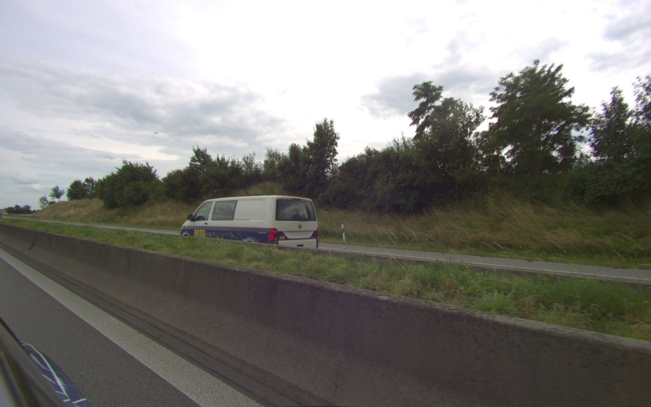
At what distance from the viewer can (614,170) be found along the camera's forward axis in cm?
1650

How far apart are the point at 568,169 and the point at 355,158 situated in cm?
1450

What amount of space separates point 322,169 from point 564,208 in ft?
57.1

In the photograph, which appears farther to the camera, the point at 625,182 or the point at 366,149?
the point at 366,149

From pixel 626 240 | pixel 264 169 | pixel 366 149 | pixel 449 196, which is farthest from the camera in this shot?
pixel 264 169

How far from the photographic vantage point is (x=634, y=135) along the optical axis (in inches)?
778

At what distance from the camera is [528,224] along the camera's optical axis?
17.2 meters

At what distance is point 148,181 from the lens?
61034 mm

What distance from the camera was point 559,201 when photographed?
17.9 meters

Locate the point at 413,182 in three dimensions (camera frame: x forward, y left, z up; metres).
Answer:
(22.35, -6.14, 1.27)

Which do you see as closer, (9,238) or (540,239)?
(9,238)

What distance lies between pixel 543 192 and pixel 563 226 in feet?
10.1

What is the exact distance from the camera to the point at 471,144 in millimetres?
20337

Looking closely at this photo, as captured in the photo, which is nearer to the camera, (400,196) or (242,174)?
(400,196)

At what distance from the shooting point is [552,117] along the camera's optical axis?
19.0 metres

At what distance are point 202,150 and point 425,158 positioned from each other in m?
33.8

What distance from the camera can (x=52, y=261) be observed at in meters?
8.36

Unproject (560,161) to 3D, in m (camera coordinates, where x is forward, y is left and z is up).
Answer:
(22.08, -15.65, 2.61)

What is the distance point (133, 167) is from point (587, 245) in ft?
211

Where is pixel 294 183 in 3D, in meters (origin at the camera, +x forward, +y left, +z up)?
(32.84, 2.50, 1.73)

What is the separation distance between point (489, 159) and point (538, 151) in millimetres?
3144

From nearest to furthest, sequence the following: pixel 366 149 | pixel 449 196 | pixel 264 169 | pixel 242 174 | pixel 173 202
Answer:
pixel 449 196, pixel 366 149, pixel 242 174, pixel 264 169, pixel 173 202

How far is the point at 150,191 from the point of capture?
55546 mm
